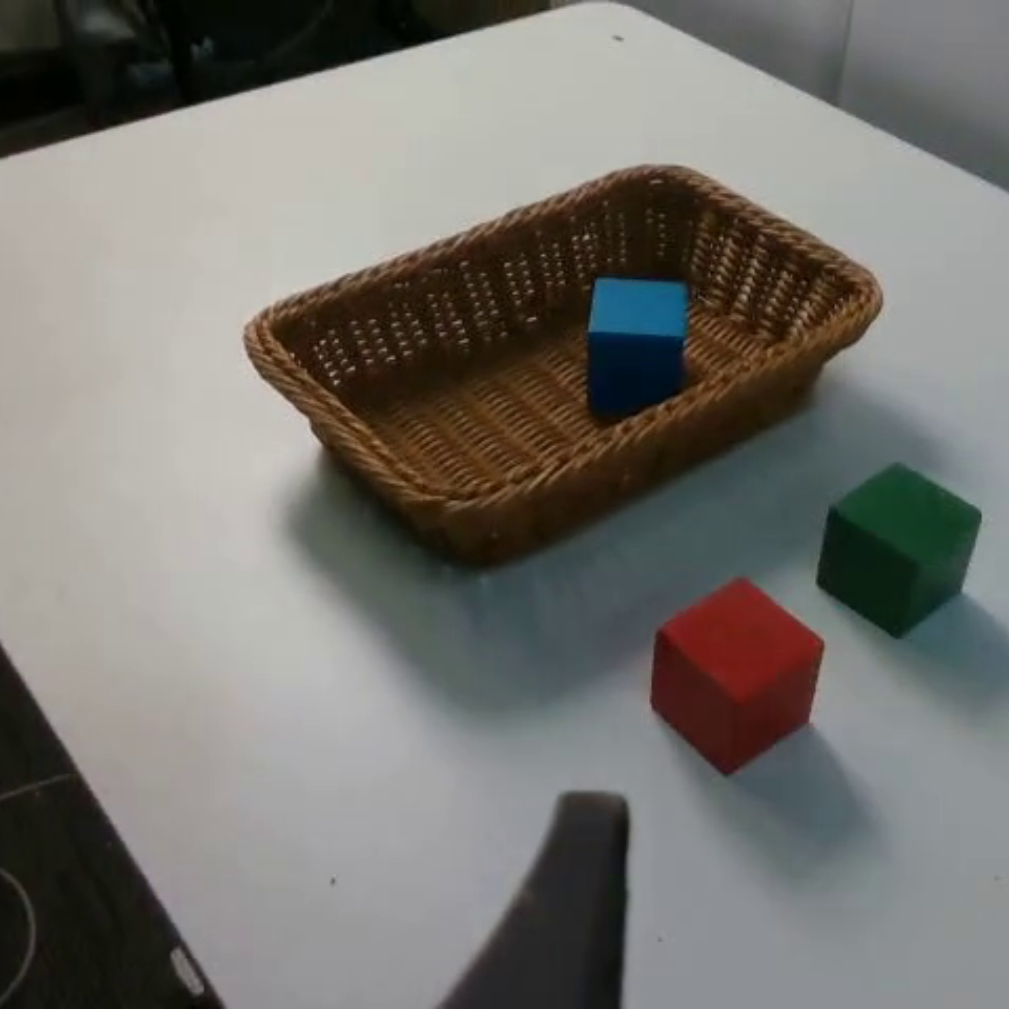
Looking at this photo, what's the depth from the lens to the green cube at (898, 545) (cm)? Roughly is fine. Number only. 56
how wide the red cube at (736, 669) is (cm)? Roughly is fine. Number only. 7
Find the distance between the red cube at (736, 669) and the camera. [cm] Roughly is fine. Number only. 50
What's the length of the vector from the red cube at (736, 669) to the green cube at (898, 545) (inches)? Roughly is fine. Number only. 4
